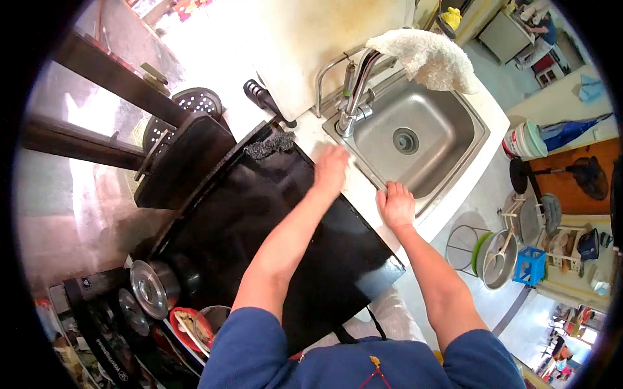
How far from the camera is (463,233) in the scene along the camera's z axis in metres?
1.304

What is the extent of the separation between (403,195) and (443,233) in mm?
1011

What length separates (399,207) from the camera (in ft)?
1.536

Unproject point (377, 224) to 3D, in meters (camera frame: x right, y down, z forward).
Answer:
(0.142, 0.055, 0.507)

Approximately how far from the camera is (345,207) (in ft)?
1.687

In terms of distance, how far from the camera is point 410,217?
1.558 feet

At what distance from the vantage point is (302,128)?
20.18 inches

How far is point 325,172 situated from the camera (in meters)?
0.443

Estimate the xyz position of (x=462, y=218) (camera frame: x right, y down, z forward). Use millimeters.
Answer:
(1088, 119, 1273)

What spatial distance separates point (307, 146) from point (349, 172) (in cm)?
12.9

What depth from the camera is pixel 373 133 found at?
66.5 centimetres

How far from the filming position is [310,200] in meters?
0.406

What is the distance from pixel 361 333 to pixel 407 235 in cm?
29.9

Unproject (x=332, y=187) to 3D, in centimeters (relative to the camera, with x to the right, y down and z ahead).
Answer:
(2.3, -3.5, 44.1)

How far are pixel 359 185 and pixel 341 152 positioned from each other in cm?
10.5

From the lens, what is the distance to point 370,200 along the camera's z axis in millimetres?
507
